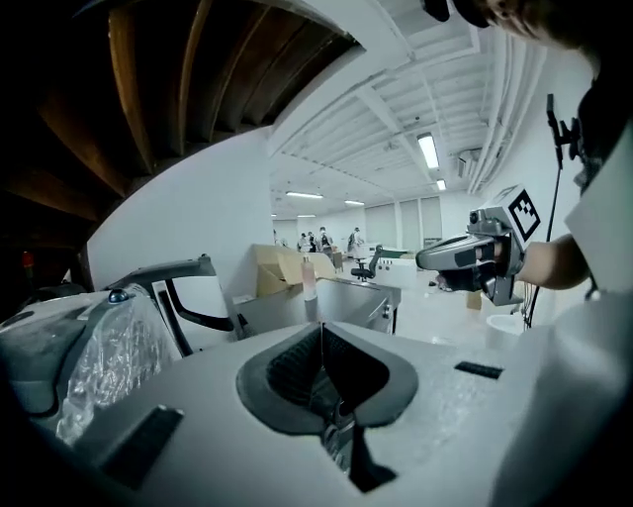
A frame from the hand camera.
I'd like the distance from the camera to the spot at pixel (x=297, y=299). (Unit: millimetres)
710 mm.
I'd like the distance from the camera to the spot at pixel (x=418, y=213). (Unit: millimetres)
4920 mm.
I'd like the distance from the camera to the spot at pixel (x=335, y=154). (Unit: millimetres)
2412 mm.
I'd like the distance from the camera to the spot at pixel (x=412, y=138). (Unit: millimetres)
1762 mm.
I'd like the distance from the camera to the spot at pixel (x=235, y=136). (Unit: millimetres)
1118 mm.
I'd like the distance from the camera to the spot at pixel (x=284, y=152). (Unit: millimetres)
2195 mm.
